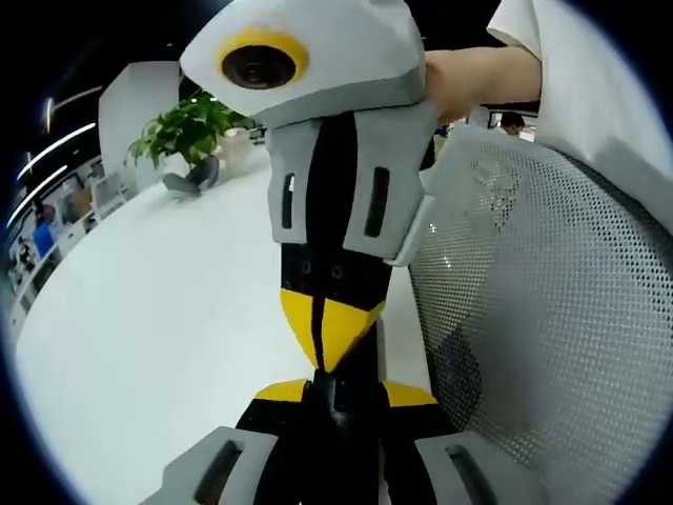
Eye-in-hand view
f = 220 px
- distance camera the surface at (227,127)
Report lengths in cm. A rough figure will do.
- The depth is 45cm.
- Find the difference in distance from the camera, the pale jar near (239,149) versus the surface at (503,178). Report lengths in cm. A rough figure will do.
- 33cm.
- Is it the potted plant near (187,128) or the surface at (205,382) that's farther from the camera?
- That would be the potted plant near (187,128).
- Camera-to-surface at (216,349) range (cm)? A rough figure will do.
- It's 14cm away.
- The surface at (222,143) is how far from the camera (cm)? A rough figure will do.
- I'd estimate 46cm.
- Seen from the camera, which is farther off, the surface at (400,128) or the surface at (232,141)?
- The surface at (232,141) is deeper.
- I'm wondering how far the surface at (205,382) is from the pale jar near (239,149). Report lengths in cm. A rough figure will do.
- roughly 58cm
